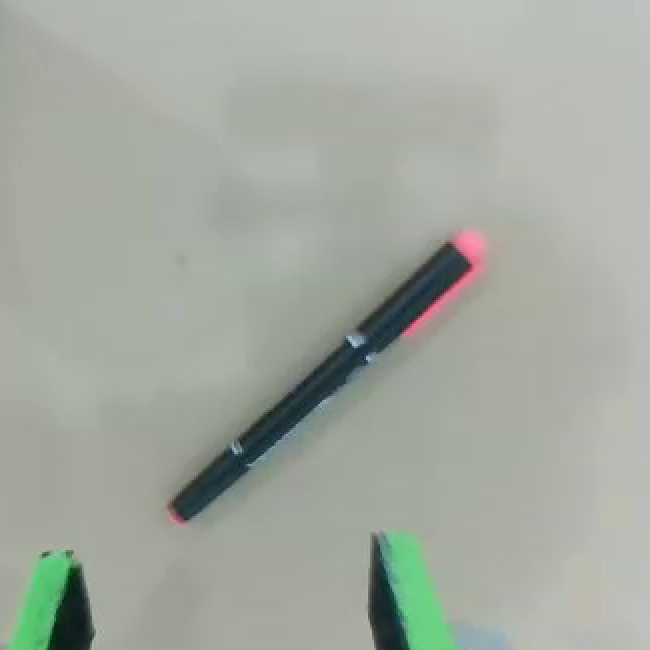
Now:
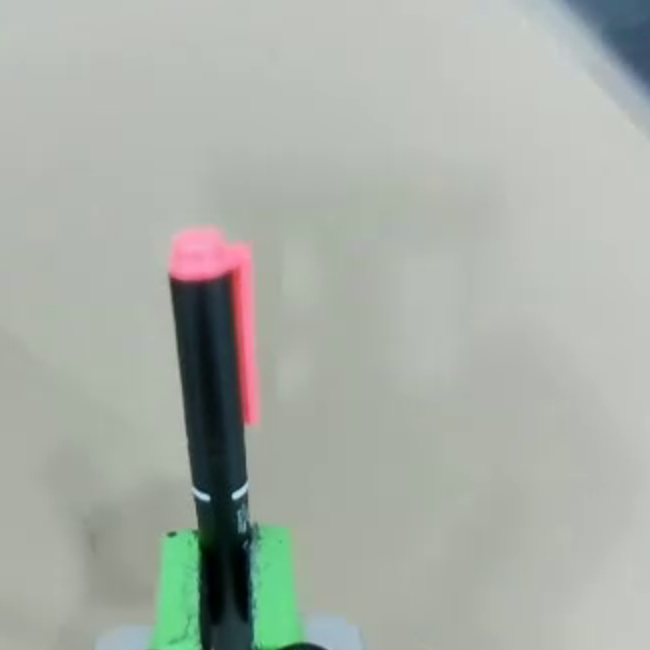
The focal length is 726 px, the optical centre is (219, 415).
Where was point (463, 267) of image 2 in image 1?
[529, 25]
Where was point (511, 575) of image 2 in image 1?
[576, 312]
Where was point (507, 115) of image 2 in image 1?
out of view
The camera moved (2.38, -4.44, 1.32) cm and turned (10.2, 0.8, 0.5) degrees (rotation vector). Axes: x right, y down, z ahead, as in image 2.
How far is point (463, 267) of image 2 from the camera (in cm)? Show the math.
Match in image 1: (529, 25)
Lens distortion: too large to triangulate
Estimated depth ≈ 19.4 cm
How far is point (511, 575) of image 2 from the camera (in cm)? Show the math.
Match in image 1: (576, 312)
Lens distortion: too large to triangulate
Estimated depth ≈ 20.6 cm
